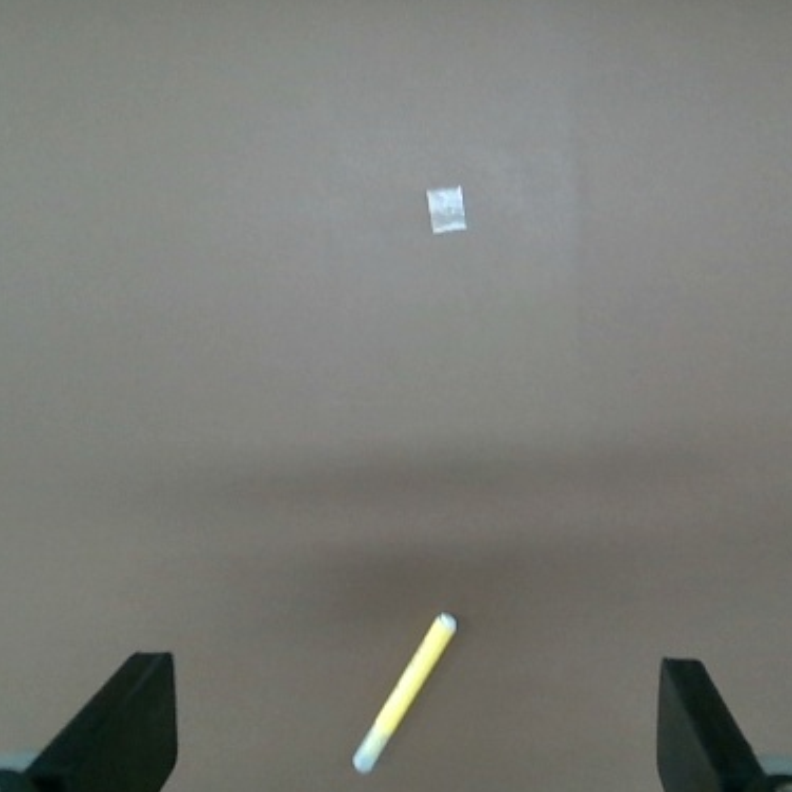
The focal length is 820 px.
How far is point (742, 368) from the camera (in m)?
0.588
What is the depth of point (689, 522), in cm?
59.7
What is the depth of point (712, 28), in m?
0.569
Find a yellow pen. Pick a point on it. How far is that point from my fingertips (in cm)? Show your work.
Where the fingertips would meet: at (419, 675), depth: about 16.4 cm
Yellow pen: at (408, 693), depth: about 59.5 cm
Ahead = object depth - fingertip depth = 59.5 - 16.4 = 43.1 cm
Right of the fingertips: about -3.5 cm
Down from the fingertips: about 17.7 cm
Straight-line distance = sqrt(ahead^2 + right^2 + down^2) = sqrt(43.1^2 + (-3.5)^2 + 17.7^2) = 46.7 cm
